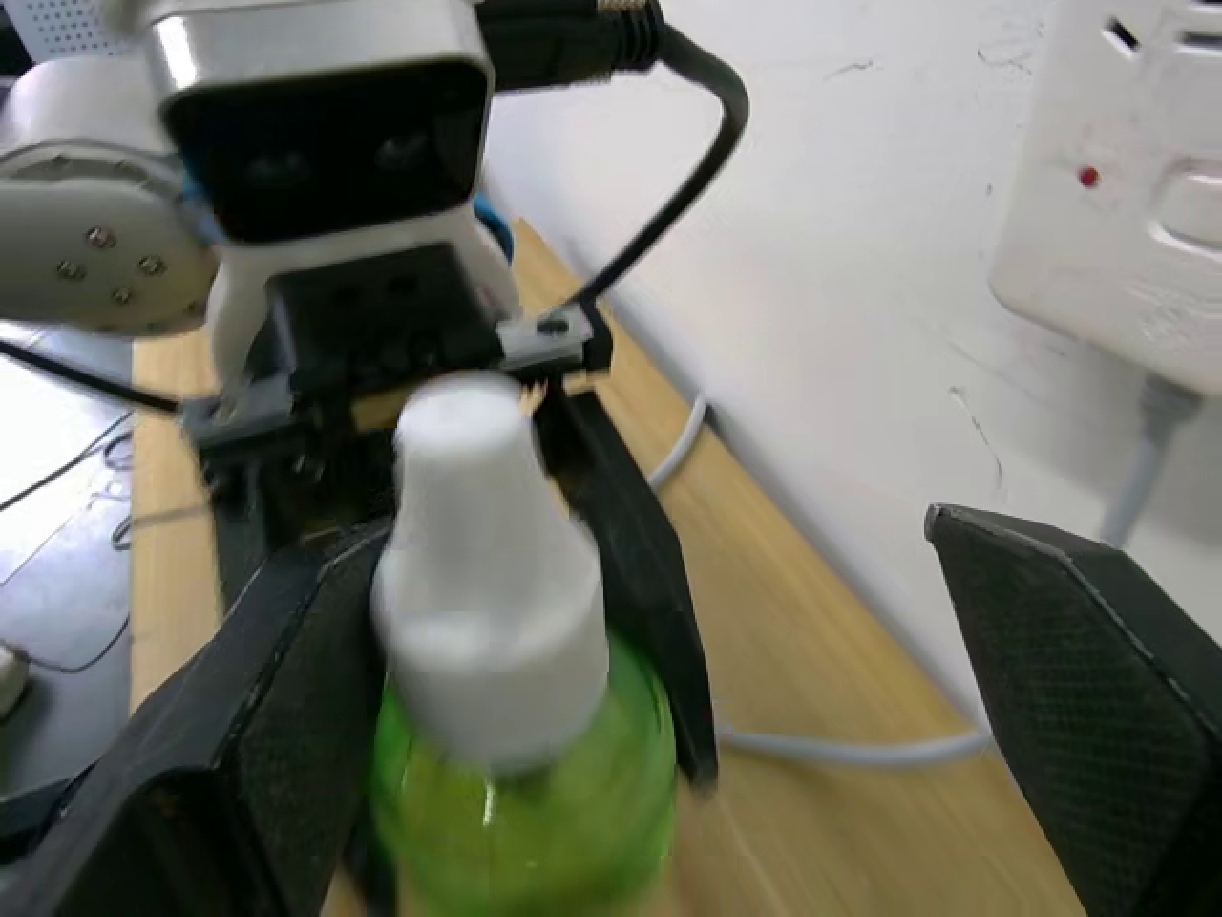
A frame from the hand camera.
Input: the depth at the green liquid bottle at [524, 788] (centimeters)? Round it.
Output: About 9 cm
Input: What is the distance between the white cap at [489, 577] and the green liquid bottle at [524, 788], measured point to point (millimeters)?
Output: About 30 mm
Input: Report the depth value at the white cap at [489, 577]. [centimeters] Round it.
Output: About 8 cm
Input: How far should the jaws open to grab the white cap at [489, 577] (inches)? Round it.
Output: About 1 in
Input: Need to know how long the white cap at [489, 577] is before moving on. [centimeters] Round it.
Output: About 5 cm
